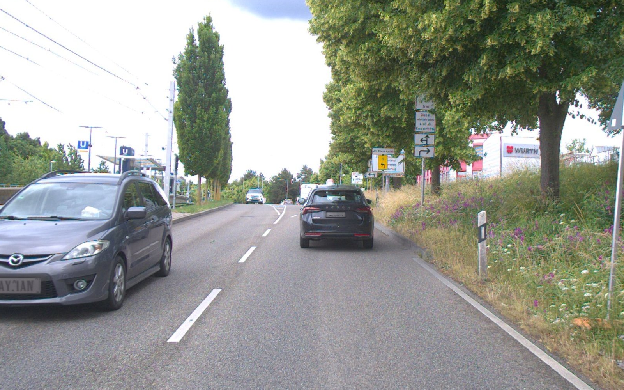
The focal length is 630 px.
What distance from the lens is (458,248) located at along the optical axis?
12.4 meters

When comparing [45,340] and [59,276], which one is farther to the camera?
[59,276]

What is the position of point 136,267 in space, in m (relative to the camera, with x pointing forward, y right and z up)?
(8.34, -2.30, -0.90)

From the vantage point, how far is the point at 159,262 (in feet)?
32.3

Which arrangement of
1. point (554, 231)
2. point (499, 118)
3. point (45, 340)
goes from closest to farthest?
point (45, 340) → point (554, 231) → point (499, 118)

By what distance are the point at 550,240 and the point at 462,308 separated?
2.47m

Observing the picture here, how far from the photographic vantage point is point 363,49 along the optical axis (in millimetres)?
13886

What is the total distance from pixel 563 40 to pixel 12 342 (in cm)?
971

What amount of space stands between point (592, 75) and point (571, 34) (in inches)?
36.2

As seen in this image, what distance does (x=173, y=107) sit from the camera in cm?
3865

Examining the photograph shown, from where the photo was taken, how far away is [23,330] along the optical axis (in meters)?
6.65

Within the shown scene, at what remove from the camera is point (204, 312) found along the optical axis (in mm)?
7537

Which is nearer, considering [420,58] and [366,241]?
[420,58]

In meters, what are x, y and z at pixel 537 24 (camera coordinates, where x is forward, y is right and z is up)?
(10.05, 3.66, 2.64)

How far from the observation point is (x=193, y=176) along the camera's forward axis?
141ft

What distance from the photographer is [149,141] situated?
70.0 metres

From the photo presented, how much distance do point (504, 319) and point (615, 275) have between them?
163 centimetres

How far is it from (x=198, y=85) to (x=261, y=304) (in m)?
37.0

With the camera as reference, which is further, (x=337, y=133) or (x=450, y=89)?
(x=337, y=133)

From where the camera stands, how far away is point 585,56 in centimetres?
1053

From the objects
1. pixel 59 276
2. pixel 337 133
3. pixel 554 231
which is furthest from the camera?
pixel 337 133

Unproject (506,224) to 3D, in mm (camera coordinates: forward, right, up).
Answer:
(12868, 3998, -584)

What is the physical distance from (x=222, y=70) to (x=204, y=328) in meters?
37.2
